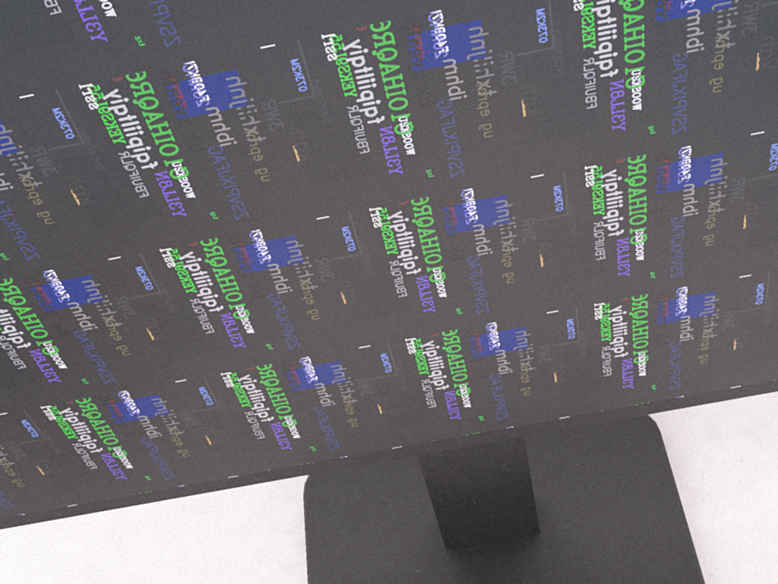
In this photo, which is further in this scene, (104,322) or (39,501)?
(39,501)

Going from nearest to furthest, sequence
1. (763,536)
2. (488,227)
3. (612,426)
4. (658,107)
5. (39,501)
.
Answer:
(658,107) → (488,227) → (39,501) → (763,536) → (612,426)

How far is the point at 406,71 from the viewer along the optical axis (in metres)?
0.393

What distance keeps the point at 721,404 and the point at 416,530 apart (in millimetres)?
202

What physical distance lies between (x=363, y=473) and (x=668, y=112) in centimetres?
36.3

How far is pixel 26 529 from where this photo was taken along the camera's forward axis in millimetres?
743

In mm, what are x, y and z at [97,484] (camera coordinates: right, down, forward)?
(-142, 94, 567)

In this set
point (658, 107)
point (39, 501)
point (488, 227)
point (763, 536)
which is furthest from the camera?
point (763, 536)

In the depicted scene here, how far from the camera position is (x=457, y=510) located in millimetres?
638

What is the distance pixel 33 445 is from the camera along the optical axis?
0.537 m

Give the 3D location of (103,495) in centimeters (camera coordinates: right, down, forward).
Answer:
(-14.1, 10.0, 57.5)

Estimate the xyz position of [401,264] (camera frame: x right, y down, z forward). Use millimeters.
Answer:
(5, -11, 466)

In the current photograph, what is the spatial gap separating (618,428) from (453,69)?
364 mm

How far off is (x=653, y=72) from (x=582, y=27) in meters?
0.035

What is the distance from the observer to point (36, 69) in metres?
0.379

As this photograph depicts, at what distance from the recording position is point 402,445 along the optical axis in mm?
566

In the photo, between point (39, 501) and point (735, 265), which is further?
point (39, 501)

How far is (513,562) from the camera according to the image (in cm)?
65.8

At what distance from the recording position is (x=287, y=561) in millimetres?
695

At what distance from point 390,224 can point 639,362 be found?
0.153 metres

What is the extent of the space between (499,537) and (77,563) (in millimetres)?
264

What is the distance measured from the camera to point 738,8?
0.386 meters

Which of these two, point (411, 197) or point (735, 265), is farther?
point (735, 265)
